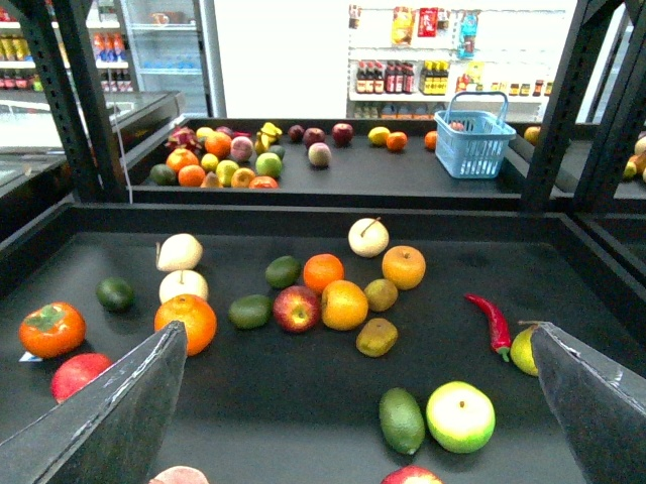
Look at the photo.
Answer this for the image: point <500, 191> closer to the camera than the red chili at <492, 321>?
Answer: Nope.
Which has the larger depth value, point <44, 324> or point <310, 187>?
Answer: Point <310, 187>.
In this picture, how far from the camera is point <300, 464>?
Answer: 0.497 metres.
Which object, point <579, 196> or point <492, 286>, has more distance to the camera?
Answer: Point <579, 196>.
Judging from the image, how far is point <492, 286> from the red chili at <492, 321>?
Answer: 0.132 metres.
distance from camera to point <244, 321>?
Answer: 0.674 metres.
